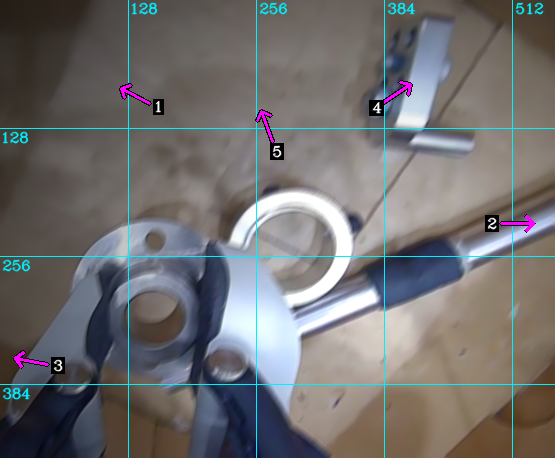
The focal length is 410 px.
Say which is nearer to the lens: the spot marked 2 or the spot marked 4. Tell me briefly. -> The spot marked 4 is in front.
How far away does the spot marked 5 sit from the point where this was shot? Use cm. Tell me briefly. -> Around 16.1 centimeters.
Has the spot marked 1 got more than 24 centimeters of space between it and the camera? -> no
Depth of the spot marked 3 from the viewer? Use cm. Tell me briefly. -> 16.3 centimeters or so.
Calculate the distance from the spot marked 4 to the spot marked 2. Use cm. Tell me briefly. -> Straight line: 7.9 centimeters.
